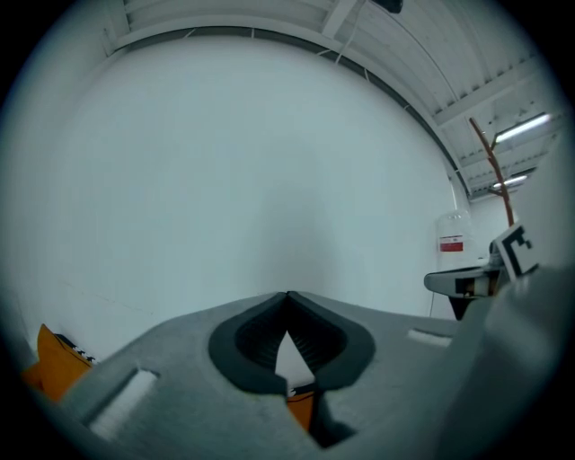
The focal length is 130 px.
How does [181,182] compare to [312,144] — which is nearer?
[181,182]

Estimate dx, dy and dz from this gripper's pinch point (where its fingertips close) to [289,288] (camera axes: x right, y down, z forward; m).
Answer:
(-0.001, 0.109, 0.233)

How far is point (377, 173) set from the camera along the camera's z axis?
0.525 meters

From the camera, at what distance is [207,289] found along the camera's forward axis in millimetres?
288

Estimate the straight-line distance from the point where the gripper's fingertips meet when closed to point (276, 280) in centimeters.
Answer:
24.5

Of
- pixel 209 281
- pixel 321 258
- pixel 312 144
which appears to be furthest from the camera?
pixel 312 144

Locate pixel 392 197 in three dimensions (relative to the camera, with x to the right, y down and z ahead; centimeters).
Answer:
(49.0, -14.3, 53.4)

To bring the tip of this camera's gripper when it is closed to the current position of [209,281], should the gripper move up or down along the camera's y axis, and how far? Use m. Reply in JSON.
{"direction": "down", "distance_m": 0.078}

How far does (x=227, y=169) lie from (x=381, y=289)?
0.674m

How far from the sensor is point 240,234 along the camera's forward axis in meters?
0.330

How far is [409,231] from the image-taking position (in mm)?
546

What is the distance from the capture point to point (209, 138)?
33.9 centimetres

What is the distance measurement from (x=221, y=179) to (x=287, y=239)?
0.244 meters

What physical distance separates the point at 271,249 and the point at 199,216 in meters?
0.203

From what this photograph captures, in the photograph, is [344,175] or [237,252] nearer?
[237,252]

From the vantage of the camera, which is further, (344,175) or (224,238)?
(344,175)

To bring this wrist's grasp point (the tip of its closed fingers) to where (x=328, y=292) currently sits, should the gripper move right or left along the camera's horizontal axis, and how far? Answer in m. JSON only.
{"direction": "right", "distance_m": 0.115}

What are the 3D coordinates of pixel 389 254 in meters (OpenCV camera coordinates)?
(0.419, 0.110, 0.474)

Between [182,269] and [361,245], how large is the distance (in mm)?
537

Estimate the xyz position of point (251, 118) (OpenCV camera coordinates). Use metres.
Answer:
(-0.126, -0.385, 0.391)

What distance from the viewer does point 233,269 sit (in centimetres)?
31.2

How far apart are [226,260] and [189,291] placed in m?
0.127

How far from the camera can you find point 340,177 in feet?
1.478

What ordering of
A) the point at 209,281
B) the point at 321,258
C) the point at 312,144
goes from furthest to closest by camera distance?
the point at 312,144 > the point at 321,258 > the point at 209,281

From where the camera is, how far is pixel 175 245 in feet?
0.917

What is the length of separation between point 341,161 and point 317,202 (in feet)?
0.720

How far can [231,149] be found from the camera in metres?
0.355
